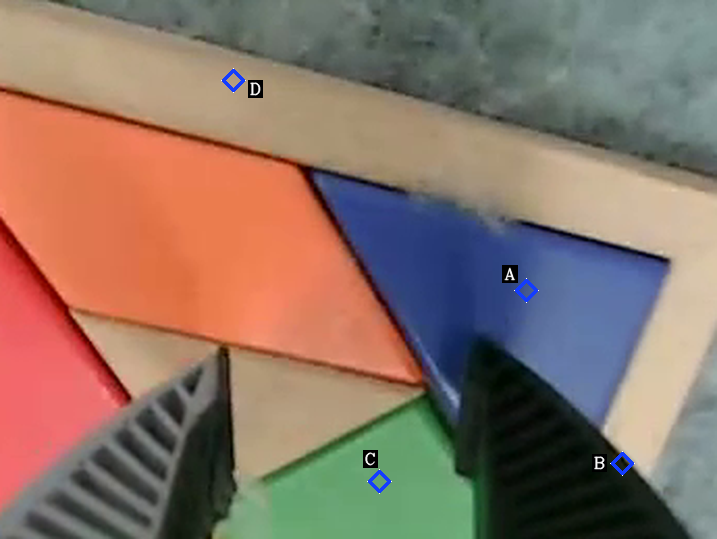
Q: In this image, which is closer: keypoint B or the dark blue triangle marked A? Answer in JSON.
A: {"result": "keypoint B"}
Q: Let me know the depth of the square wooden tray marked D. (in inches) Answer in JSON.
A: {"result_in": 4.4}
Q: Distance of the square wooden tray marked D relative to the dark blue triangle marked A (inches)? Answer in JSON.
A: {"result_in": 1.8}
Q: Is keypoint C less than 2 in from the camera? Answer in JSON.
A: {"result": false}
